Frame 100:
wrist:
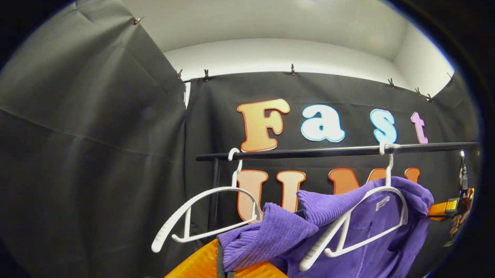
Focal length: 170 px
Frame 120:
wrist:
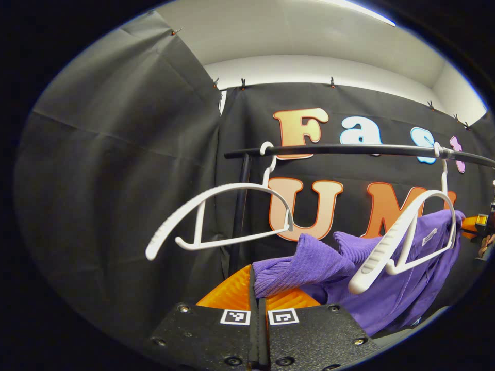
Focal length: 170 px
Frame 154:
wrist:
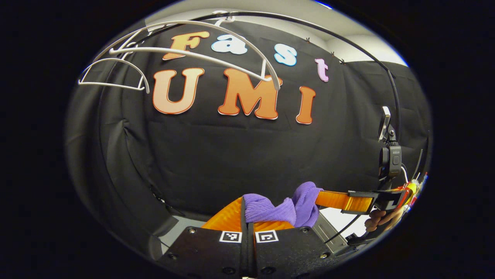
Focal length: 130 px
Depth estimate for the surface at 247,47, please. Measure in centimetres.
57.5 centimetres
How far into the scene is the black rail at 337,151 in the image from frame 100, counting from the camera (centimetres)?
26.8 centimetres
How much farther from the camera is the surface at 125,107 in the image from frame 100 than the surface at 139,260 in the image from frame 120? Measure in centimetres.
9.0 centimetres
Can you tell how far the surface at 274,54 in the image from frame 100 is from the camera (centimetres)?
187.3 centimetres
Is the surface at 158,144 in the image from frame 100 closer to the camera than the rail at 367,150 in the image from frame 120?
nope
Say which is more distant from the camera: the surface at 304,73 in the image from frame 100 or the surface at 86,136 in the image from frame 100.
the surface at 304,73 in the image from frame 100
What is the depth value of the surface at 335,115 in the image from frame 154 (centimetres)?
74.5 centimetres
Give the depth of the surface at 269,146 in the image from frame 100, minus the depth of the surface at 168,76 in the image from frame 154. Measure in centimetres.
30.3 centimetres
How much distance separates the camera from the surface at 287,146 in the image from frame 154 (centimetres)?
76.8 centimetres
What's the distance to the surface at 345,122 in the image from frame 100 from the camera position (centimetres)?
79.5 centimetres
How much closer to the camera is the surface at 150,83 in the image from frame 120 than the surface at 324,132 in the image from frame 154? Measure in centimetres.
39.9 centimetres
